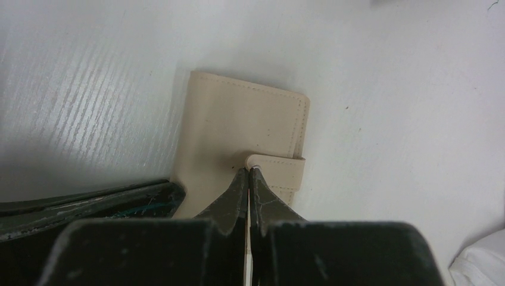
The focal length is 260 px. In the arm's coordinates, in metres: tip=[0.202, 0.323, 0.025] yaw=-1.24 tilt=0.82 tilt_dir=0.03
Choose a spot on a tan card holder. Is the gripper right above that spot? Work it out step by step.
Tan card holder: at (244, 117)
Spot straight below the gripper: (239, 166)
Gap right in the picture ≈ -0.001 m
Gap up in the picture ≈ 0.032 m
Picture right, in the arm's axes = (cos(yaw), sin(yaw)) = (cos(-1.24), sin(-1.24)) = (0.325, -0.946)
Picture up, in the arm's axes = (-sin(yaw), cos(yaw)) = (0.946, 0.325)
Move = gap right * picture right + gap up * picture up = -0.001 * (0.325, -0.946) + 0.032 * (0.946, 0.325) = (0.030, 0.011) m
New position = tip + move = (0.202, 0.323) + (0.030, 0.011) = (0.232, 0.334) m
Distance to move = sqrt(0.030^2 + 0.011^2) = 0.032 m
Lined up (within 0.02 m)? 0.032 >= 0.02, so no
